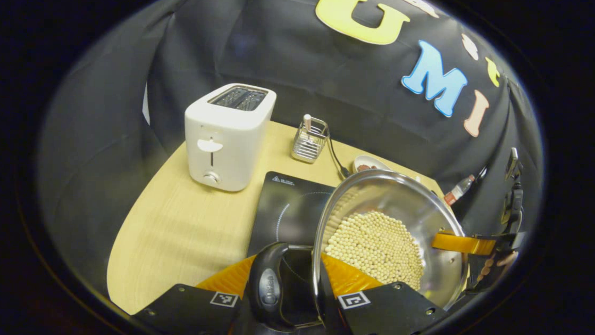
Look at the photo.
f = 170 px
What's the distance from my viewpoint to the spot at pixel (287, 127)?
0.640 m or so.
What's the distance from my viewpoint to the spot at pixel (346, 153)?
0.635 m or so.
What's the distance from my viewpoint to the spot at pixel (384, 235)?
0.226 m or so.
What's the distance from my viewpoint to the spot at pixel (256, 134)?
0.257 m or so.
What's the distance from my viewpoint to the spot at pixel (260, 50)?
0.438 m or so.
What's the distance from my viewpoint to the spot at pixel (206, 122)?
0.212 m or so.
